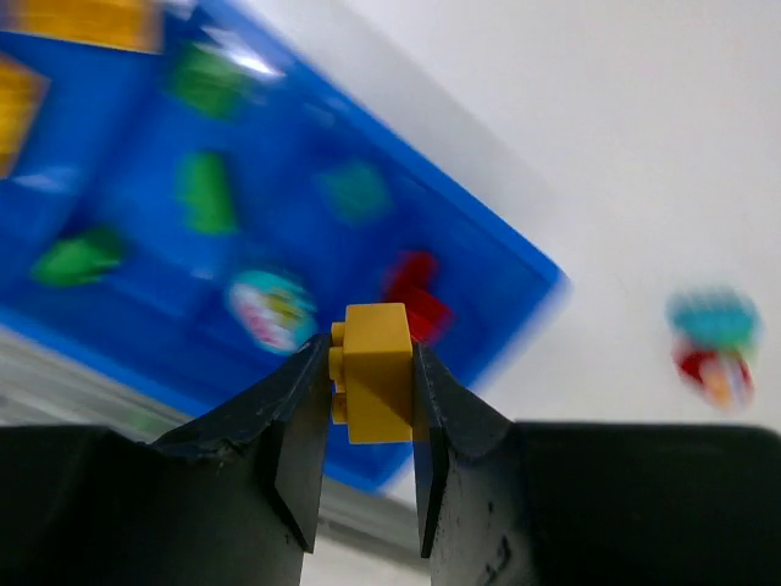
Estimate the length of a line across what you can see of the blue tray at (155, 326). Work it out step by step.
Actual size ≈ 19.6 cm
Opposite edges: (108, 373), (335, 89)
Size in the image = √((335 − 108)² + (373 − 89)²) = 364 px
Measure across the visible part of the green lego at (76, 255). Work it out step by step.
Actual size ≈ 2.9 cm
Opposite edges: (70, 236), (85, 282)
Size in the image = √((85 − 70)² + (282 − 236)²) = 48 px
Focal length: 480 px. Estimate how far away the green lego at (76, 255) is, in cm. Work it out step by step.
Distance = focal length × actual size ÷ size in the image = 480 × 2.9 ÷ 48 = 29.0 cm
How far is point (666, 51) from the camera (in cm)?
34.2
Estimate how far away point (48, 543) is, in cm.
3.0
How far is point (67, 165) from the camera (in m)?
0.29
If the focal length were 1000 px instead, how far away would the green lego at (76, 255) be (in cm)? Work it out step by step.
Distance = focal length × actual size ÷ size in the image = 1000 × 2.9 ÷ 48 = 60.4 cm
